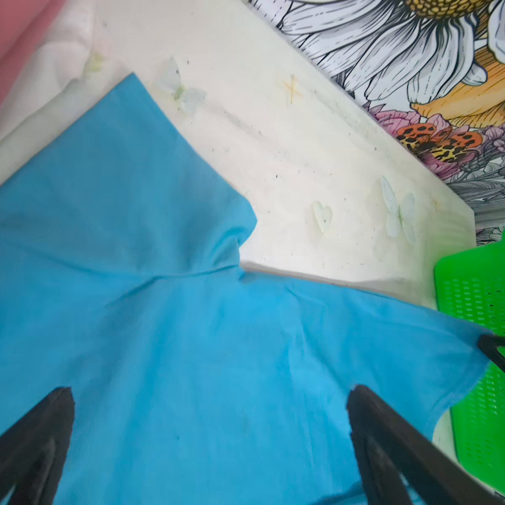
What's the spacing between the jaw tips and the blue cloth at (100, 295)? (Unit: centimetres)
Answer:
Straight-line range from the fingertips to the blue cloth: 11.1 centimetres.
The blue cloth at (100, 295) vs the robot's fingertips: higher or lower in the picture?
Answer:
The blue cloth at (100, 295) is higher in the picture.
